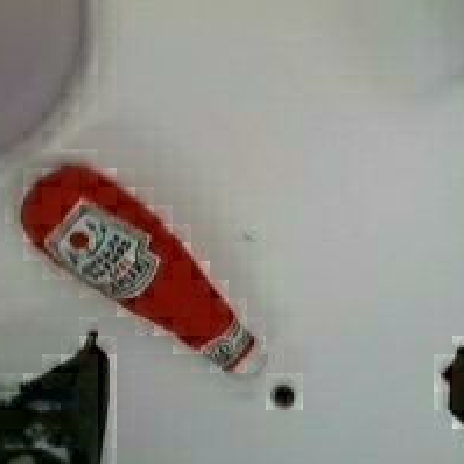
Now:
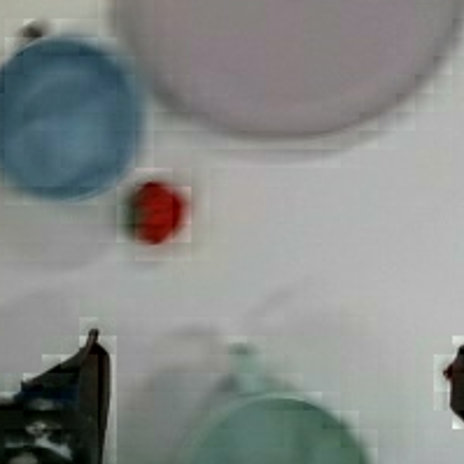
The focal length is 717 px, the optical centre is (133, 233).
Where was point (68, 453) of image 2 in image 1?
on the gripper
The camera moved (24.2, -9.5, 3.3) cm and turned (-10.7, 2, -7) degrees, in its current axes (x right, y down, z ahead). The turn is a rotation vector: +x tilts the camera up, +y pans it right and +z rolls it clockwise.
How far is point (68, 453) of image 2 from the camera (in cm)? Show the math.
In image 1: it moves with the camera, so can't triangulate
Depth ≈ 11.1 cm
